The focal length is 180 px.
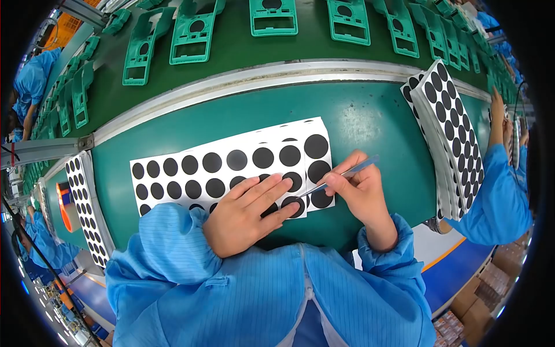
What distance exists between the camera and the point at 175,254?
0.183m

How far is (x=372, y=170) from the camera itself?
19.3 cm

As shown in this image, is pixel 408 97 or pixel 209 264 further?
pixel 408 97

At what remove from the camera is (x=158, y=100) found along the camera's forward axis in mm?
255

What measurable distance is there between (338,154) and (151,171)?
0.307 meters

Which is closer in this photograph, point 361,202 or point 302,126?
point 361,202

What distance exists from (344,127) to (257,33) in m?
0.215

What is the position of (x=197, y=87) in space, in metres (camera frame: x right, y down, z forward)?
(-0.118, -0.136, 0.250)

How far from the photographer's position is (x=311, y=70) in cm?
24.3

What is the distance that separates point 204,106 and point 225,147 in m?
0.080

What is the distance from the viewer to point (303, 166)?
0.251 metres

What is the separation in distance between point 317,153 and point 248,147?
0.098m

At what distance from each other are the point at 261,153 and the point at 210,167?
77 millimetres

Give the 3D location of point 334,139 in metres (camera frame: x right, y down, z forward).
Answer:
(0.099, -0.048, 0.257)

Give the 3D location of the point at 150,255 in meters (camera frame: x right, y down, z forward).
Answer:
(-0.162, 0.115, 0.180)

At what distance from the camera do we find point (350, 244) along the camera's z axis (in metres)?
0.295

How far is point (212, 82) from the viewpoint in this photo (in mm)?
248

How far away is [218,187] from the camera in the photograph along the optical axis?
254 mm

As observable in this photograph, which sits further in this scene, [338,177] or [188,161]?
[188,161]

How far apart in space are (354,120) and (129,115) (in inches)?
16.33

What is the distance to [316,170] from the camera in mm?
249
